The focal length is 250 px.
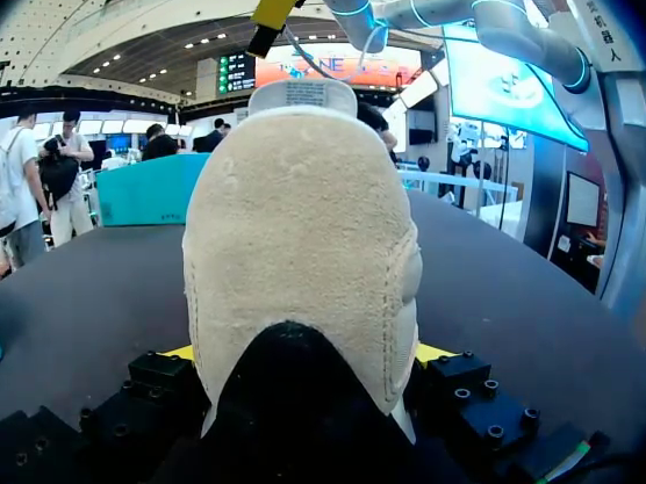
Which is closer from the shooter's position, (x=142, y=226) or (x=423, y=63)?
(x=142, y=226)

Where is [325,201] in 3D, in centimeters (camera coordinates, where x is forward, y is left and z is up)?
(5.6, -0.1, 0.9)

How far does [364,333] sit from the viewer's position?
0.180 ft

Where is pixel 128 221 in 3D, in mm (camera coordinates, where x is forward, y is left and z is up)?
(433, 444, 52)

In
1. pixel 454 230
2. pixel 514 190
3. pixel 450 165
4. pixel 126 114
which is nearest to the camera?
pixel 454 230

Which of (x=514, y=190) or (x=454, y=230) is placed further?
(x=514, y=190)

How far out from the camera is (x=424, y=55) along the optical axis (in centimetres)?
447.8

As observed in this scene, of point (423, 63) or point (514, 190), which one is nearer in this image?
point (514, 190)

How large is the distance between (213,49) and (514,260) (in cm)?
764.4

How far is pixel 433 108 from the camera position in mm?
4789

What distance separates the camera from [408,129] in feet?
18.33

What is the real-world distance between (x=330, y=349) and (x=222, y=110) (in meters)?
8.05

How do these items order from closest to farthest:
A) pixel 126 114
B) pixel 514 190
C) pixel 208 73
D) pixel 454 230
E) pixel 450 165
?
pixel 454 230 < pixel 514 190 < pixel 450 165 < pixel 126 114 < pixel 208 73

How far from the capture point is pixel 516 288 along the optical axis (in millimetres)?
209

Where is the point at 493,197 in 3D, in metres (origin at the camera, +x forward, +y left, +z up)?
(2.315, -1.971, 0.519)

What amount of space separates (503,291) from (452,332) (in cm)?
10.7

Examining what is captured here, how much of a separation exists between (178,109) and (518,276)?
865.1cm

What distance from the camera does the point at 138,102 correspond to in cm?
473.2

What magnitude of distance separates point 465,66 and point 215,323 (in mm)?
1624

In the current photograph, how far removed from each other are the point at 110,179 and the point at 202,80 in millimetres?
7674

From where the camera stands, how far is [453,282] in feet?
0.75

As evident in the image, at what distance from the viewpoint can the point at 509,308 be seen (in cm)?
17.7

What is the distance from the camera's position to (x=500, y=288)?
0.21 meters
